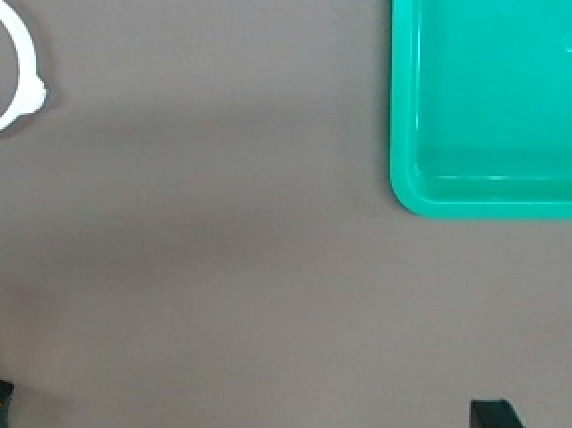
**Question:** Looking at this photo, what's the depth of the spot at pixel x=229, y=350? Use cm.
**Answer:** 66.3 centimetres.

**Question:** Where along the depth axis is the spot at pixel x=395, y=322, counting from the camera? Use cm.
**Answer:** 64.9 centimetres.

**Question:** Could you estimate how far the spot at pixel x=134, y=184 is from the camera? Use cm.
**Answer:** 62.4 centimetres.

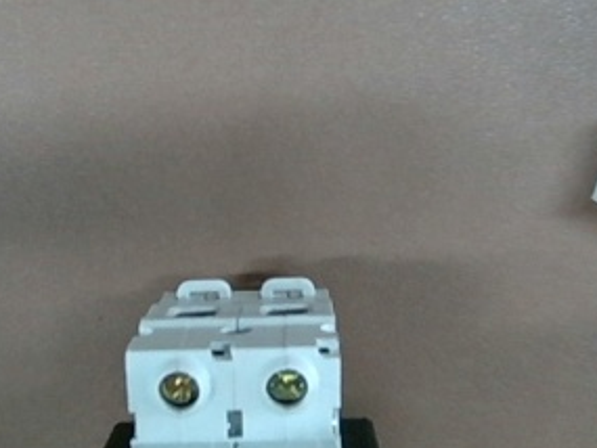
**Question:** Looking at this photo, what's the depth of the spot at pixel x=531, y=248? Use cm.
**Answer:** 18.3 centimetres.

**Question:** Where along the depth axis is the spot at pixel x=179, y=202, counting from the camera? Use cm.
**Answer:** 18.5 centimetres.

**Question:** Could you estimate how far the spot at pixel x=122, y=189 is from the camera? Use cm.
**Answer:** 18.5 centimetres.

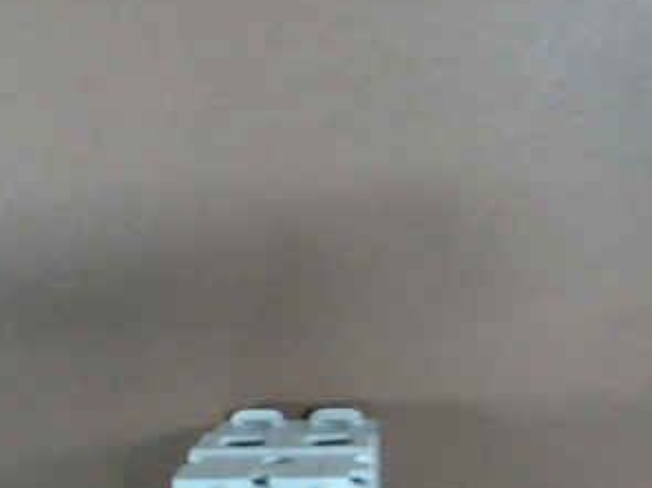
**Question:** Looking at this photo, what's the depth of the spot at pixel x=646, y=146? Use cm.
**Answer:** 17.7 centimetres.

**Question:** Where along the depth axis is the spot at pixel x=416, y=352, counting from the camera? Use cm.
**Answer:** 18.6 centimetres.

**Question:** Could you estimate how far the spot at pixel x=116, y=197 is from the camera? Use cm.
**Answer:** 18.8 centimetres.

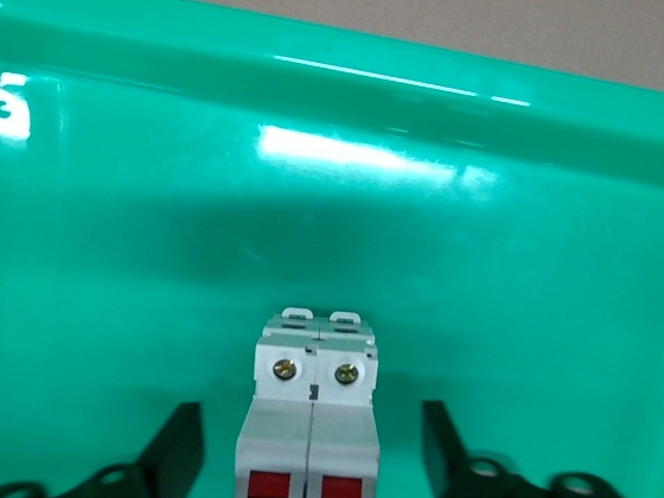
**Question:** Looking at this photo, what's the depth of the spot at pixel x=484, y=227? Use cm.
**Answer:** 16.9 centimetres.

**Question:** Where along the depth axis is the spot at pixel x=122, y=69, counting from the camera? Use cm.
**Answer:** 15.4 centimetres.

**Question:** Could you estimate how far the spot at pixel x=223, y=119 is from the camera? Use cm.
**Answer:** 16.4 centimetres.

